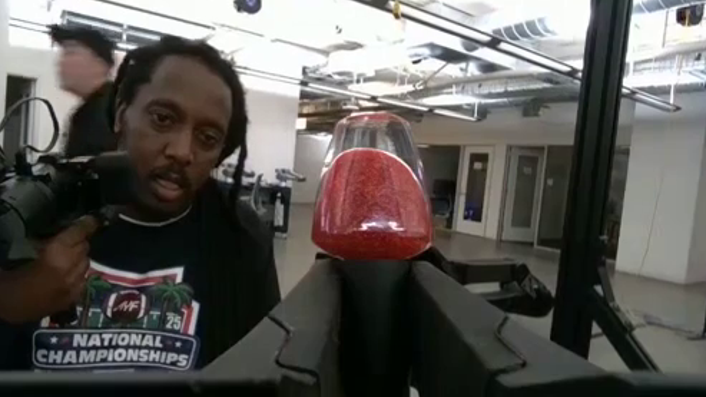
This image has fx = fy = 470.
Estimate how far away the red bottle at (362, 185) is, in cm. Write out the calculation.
True size: about 2.1 cm
Endpoints: (320, 185), (421, 185)
Size in pixels = 421 - 320 = 101 px
Depth = focal length * true size / size in pixels = 470 * 2.1 / 101 = 9.8 cm
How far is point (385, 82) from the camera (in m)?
5.299
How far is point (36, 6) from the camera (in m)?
3.984
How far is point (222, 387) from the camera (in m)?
0.036
